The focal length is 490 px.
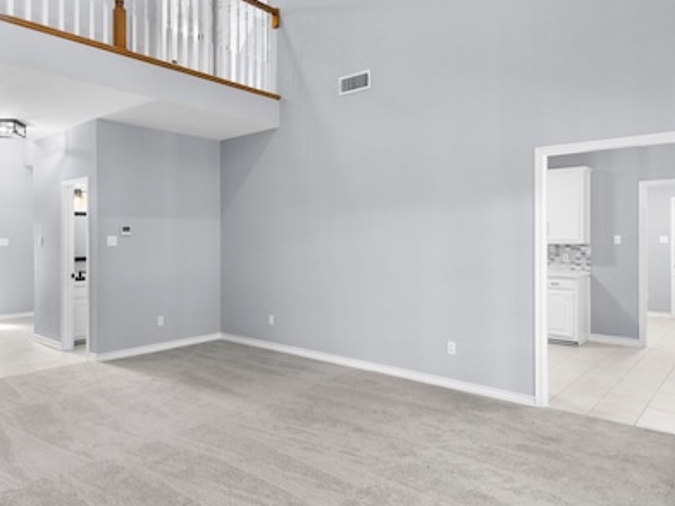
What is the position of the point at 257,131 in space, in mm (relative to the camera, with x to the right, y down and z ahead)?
(-1045, -1555, 6121)

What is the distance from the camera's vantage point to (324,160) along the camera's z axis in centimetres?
563

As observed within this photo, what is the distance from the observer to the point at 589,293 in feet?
24.0

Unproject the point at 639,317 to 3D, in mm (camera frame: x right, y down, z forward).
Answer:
(3745, 794, 6992)

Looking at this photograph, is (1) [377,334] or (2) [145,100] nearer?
(2) [145,100]

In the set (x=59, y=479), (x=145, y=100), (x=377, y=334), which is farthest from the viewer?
(x=377, y=334)

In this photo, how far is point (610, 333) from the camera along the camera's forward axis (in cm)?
720

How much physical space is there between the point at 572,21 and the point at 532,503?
3537mm

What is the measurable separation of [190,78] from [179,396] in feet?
10.1

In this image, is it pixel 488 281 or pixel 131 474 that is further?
pixel 488 281

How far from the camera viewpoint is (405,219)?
5086mm

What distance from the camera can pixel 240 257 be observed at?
6488mm

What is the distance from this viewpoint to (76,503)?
96.4 inches

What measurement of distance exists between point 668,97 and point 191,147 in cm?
487

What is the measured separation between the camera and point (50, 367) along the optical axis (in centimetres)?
493

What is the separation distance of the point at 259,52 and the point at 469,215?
3307 mm

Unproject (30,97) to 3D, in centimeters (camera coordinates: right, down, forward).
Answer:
(-288, -146, 416)

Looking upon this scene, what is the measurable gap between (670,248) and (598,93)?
667cm

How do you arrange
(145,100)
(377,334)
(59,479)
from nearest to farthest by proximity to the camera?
(59,479) → (145,100) → (377,334)

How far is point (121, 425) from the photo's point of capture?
3.50 meters

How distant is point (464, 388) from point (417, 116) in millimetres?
2604

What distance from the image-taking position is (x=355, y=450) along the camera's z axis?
11.0 ft

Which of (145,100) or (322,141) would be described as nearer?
(145,100)
